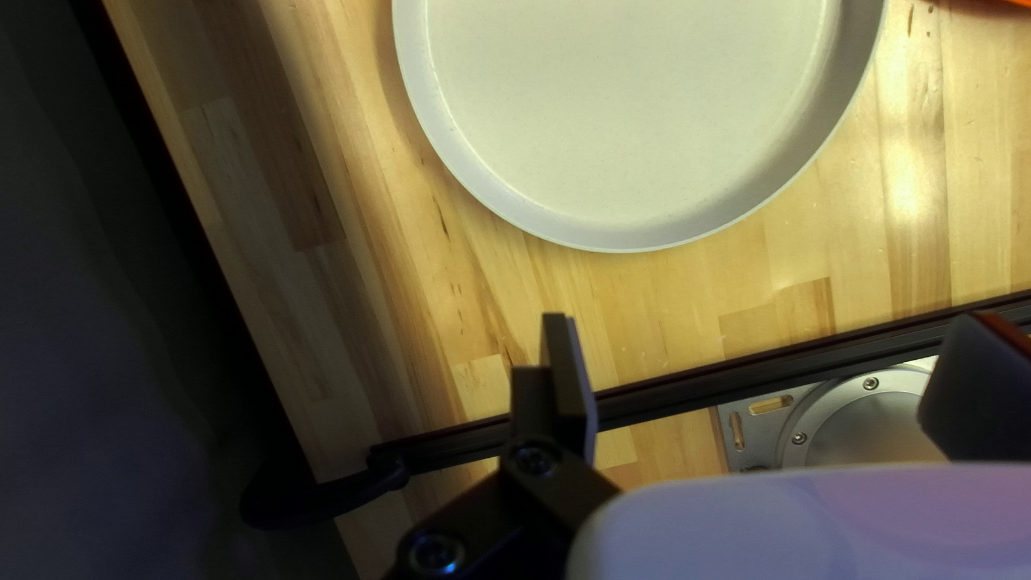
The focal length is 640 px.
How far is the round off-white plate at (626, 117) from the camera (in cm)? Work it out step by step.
Real size ≈ 22.3 cm
Edges: (422, 126), (835, 126)
Size in pixels = 835 - 422 = 413 px
Distance = focal length × real size / size in pixels = 640 × 22.3 / 413 = 34.6 cm
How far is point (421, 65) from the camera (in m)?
0.346
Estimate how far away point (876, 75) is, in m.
0.352
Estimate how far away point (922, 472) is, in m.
0.079
